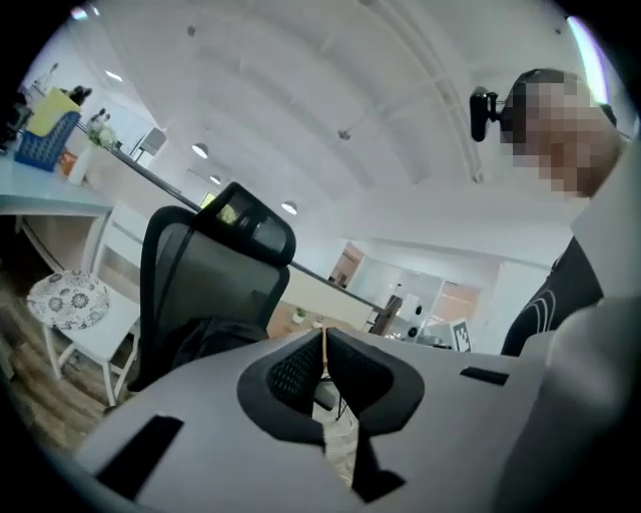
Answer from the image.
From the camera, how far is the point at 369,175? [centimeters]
329.5 cm.
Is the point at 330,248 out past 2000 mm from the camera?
Yes.
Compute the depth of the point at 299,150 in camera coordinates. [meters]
3.478 m.
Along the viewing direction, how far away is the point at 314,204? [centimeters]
545.0 cm.
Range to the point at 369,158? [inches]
111.9 in.
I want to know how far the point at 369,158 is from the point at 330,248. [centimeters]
257.4 cm.
